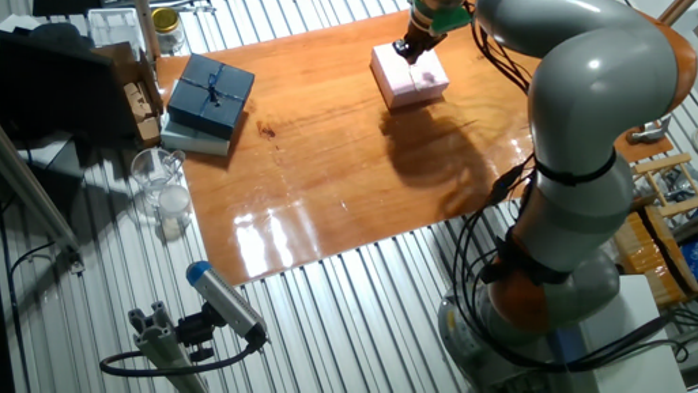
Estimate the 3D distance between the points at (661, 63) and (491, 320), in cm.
48.1
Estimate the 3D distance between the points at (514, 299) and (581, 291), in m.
0.105
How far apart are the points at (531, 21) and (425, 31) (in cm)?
39.0
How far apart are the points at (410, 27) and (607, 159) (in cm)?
57.1
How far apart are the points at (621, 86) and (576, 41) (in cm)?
8.5
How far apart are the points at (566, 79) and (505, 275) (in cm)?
35.5
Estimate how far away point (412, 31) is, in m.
1.270
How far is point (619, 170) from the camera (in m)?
0.830
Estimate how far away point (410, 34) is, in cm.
128.4
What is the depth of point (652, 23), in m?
0.799
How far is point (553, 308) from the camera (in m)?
0.946
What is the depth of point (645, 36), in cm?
76.3
